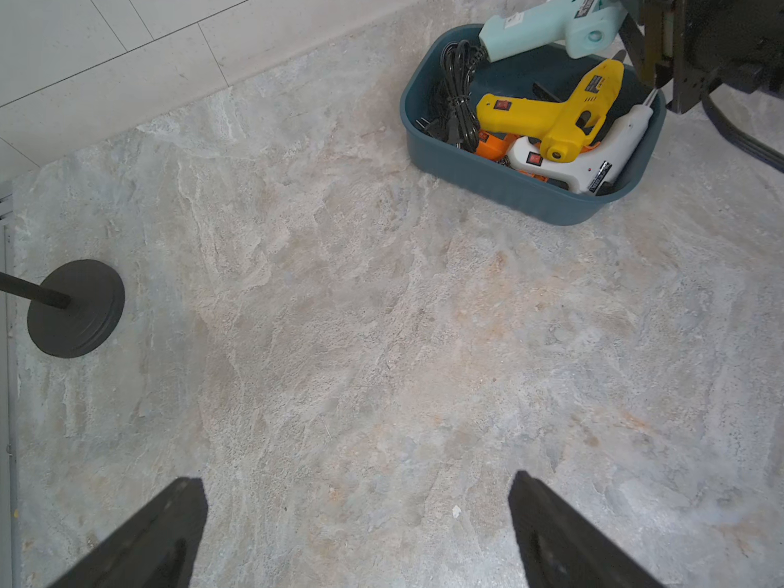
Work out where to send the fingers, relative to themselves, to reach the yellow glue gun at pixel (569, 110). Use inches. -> 8.4 in to the right, 3.3 in up, 12.8 in forward
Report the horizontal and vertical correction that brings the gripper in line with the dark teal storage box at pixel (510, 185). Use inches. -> 6.2 in to the right, 0.8 in up
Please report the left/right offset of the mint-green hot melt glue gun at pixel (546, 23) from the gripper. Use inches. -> 7.1 in to the right
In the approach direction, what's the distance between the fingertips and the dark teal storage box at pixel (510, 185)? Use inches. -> about 12.0 in
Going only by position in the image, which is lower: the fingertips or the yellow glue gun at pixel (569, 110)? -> the fingertips
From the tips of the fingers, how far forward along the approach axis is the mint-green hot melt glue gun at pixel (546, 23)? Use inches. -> about 13.6 in
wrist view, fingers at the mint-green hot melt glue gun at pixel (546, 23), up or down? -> up
